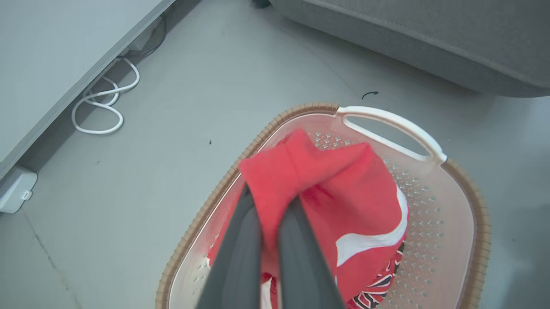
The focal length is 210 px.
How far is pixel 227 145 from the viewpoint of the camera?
413 millimetres

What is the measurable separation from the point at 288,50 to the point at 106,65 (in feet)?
1.354

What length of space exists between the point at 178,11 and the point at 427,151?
70.2 cm

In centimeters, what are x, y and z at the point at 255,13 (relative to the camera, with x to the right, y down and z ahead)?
(-5.3, -35.5, 54.7)

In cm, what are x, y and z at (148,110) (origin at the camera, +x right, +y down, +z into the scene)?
(-28.5, -8.6, 47.0)

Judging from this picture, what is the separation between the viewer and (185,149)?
42.1 cm

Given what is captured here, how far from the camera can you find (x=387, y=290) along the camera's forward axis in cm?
25.1

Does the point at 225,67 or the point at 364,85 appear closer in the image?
the point at 364,85

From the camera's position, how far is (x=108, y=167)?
0.429 m

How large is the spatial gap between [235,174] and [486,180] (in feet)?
1.309

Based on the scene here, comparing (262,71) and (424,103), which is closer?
(424,103)

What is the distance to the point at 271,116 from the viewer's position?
0.424 m

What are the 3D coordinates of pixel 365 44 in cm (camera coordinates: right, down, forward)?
(16.8, -19.3, 38.8)

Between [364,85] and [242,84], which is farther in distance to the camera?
[242,84]

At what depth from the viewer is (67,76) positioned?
405 millimetres

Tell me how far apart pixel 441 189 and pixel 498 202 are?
208 mm

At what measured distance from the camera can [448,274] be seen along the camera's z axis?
188 mm

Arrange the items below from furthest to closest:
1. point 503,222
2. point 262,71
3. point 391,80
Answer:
point 262,71 > point 391,80 > point 503,222

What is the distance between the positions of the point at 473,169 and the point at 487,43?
0.198m

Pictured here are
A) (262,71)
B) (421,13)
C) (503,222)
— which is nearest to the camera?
(421,13)

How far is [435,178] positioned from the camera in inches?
8.50

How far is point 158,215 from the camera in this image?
0.378 meters
